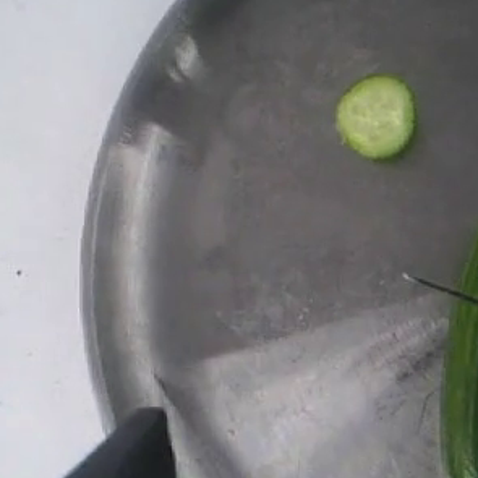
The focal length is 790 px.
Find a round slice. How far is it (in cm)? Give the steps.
Location: (375, 110)
Edges: (376, 75), (376, 159)
Span in pixels = 159 - 75 = 84 px
True span: about 2.5 cm
Distance from the camera = focal length * true span / span in pixels = 790 * 2.5 / 84 = 23.5 cm
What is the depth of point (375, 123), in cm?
23.4
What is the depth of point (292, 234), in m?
0.237
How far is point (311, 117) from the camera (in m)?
0.241
